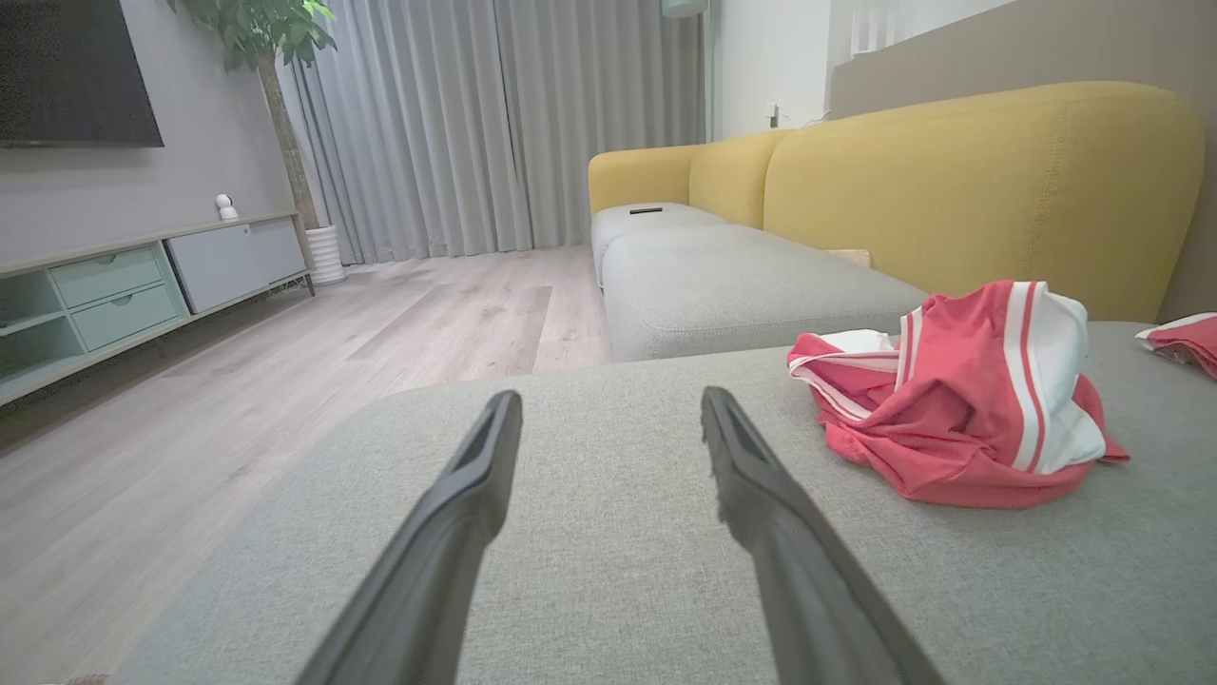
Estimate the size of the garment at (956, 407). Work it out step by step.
Physical span ≈ 13.8 cm
Edge pixels: (926, 301), (985, 506)
Apparent span = sqrt((985 - 926)^2 + (506 - 301)^2) = 213 px
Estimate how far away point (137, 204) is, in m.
2.011
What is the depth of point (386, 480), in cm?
37.3
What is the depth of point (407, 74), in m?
3.375
